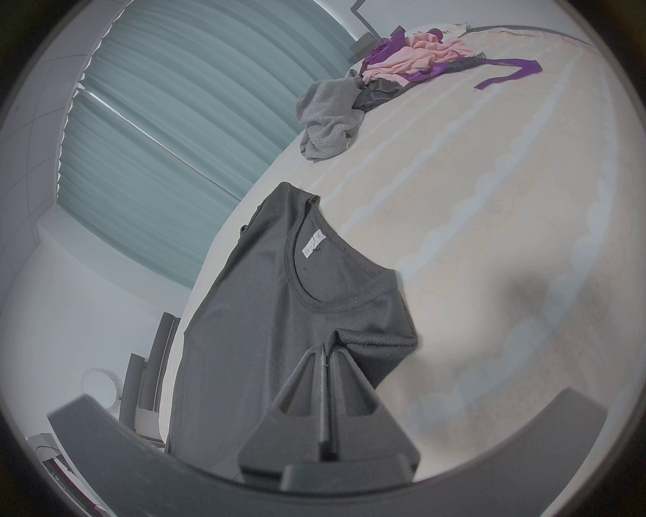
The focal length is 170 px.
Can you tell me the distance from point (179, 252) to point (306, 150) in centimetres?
228.8

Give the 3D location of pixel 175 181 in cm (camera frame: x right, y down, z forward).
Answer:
(-139.5, -72.0, 125.6)

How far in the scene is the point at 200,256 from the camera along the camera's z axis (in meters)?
1.918

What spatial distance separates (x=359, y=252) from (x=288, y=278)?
0.084m

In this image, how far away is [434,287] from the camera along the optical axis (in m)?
0.091

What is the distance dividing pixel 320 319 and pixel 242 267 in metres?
0.261

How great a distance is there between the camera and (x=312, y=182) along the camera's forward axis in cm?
29.9

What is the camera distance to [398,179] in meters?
0.154

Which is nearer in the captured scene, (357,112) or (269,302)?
(269,302)

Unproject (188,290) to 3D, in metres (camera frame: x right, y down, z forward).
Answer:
(-2.076, 0.500, 2.257)

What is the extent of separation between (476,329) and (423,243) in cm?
6.3

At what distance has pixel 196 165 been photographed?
1223 mm

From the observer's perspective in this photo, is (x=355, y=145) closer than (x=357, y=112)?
Yes

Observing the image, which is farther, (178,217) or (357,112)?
(178,217)

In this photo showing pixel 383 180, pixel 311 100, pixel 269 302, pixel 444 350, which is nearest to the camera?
pixel 444 350

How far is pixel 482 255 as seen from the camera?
78mm

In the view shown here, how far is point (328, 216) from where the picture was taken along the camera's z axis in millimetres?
207

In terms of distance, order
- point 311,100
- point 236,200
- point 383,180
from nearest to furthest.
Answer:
point 383,180
point 311,100
point 236,200

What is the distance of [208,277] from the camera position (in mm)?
645

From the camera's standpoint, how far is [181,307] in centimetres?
207.2

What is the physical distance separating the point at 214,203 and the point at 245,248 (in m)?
1.556

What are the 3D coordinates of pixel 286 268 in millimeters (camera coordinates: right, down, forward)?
(-42, 11, 198)

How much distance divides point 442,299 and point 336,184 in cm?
20.1
